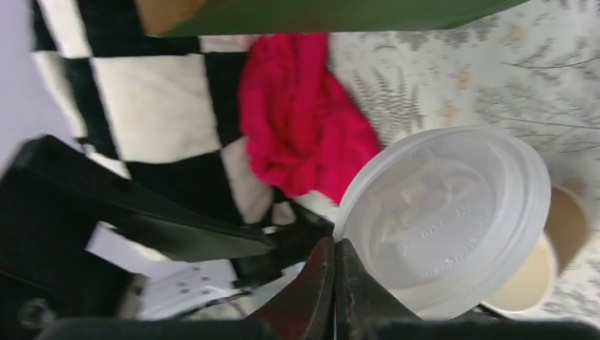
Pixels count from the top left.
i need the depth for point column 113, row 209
~212 mm
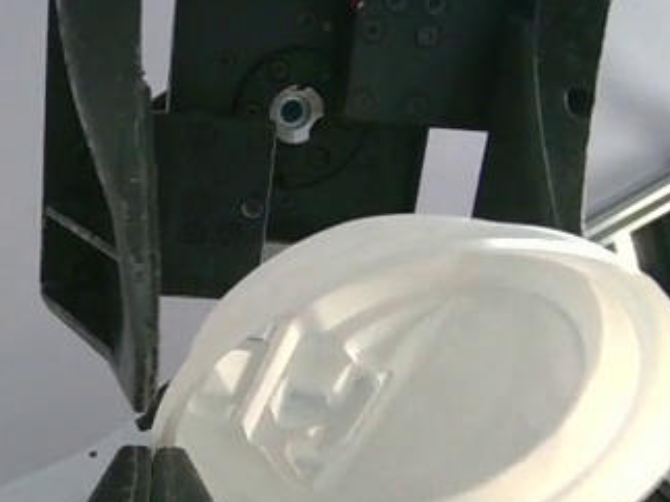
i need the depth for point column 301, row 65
~255 mm
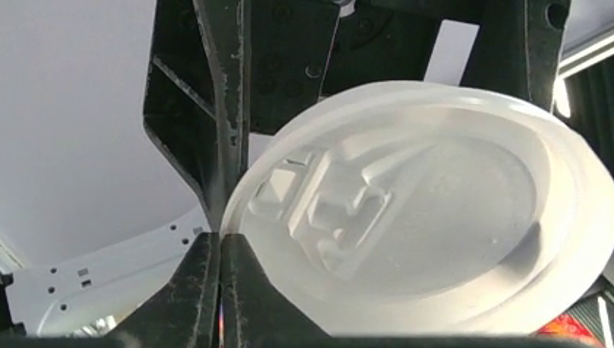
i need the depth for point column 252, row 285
~105 mm
